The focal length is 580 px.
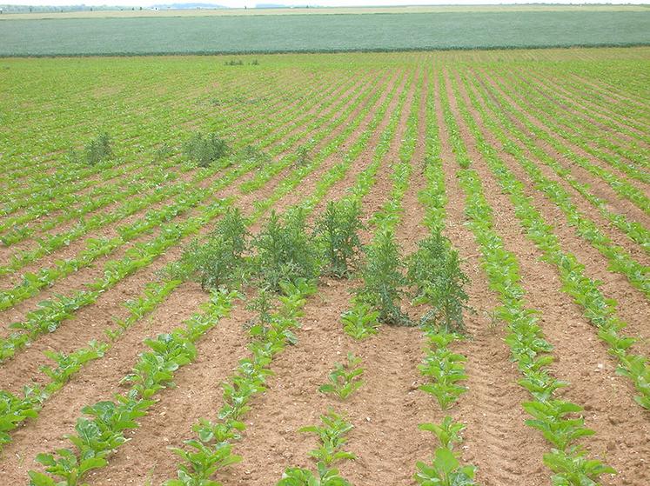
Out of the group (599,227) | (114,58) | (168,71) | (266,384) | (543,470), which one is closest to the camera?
(543,470)

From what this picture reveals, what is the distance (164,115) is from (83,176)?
1124cm

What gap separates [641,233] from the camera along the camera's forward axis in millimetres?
10289

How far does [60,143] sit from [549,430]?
18.7m

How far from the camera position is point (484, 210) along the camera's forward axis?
12.0m

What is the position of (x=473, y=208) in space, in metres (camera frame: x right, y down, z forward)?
(3.08, -0.72, 12.11)

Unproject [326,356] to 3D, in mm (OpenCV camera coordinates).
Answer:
(19, 1261, 6520)

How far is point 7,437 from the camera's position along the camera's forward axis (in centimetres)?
481

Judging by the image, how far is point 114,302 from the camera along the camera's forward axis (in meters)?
7.92

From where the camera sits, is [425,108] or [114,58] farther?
[114,58]

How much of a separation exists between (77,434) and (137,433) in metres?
0.51

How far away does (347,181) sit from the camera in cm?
1499

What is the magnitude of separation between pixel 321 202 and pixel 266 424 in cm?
830

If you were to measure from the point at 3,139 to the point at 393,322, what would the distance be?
17785 millimetres

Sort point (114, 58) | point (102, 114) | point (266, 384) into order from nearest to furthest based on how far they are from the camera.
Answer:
point (266, 384) < point (102, 114) < point (114, 58)

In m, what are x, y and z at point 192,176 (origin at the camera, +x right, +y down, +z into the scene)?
(-3.51, -1.78, 15.52)

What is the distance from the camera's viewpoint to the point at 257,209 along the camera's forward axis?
12.5 metres

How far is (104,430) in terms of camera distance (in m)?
4.86

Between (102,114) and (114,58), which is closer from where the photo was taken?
(102,114)

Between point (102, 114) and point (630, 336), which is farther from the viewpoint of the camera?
point (102, 114)

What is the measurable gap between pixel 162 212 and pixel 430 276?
20.2ft

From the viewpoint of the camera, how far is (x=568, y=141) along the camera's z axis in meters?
19.8

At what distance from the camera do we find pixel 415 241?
10445 millimetres
